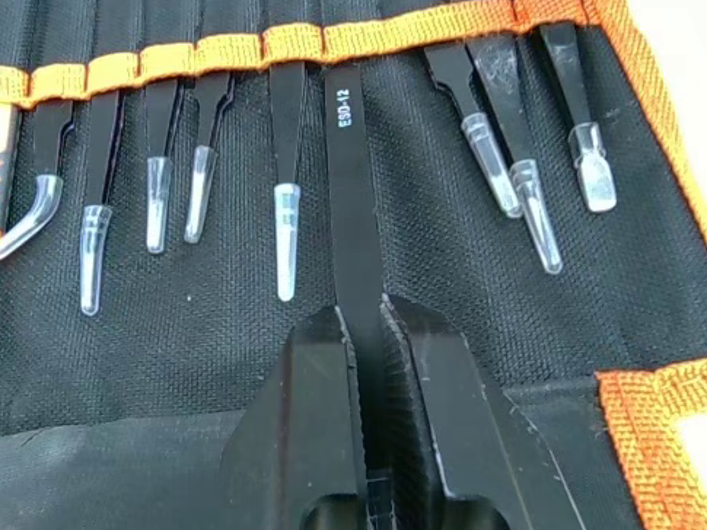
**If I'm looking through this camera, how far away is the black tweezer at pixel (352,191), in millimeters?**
Around 126 mm.

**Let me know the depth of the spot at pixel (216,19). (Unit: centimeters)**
Close to 14.8 cm.

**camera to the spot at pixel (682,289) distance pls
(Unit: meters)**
0.119 m.

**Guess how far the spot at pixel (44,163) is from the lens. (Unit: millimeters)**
I'd estimate 134 mm.

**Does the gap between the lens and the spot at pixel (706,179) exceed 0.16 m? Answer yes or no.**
no

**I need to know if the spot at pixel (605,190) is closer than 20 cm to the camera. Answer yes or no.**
yes

